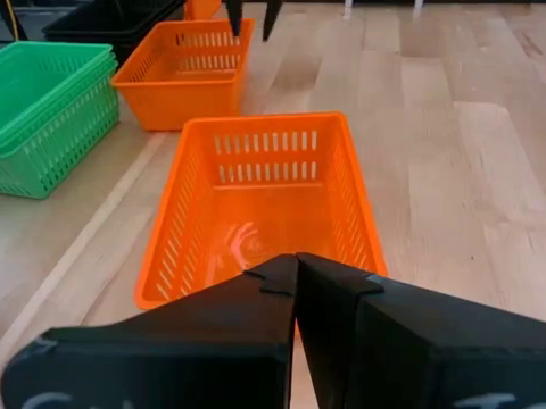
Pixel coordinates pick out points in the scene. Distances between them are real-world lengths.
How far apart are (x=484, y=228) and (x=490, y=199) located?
0.111 feet

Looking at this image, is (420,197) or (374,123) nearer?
(420,197)

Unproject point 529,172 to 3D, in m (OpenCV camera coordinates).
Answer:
(0.203, -0.026, 0.296)

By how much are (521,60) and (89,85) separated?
0.473 m

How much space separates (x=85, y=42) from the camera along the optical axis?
394 mm

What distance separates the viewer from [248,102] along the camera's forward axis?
0.395 m

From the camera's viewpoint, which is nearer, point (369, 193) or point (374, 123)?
point (369, 193)

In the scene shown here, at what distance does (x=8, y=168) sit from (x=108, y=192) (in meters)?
0.071

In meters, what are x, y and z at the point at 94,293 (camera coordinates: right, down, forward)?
(-0.113, 0.057, 0.230)

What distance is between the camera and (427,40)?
49.2cm

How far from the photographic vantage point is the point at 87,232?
269mm

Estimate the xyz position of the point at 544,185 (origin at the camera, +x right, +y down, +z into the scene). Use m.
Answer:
(0.205, -0.014, 0.283)

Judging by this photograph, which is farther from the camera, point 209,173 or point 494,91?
point 494,91

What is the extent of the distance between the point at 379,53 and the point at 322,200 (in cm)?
28.7

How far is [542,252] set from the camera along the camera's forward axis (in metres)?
0.238

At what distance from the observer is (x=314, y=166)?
28.2 centimetres

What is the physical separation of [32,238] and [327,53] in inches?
15.43

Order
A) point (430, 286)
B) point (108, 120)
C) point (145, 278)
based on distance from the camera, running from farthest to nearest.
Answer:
point (108, 120) > point (430, 286) > point (145, 278)

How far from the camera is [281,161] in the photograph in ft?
0.922

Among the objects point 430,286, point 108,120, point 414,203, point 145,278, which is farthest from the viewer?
point 108,120

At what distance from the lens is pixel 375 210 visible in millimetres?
272

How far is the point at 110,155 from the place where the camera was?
338 millimetres

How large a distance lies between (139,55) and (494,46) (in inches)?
16.88
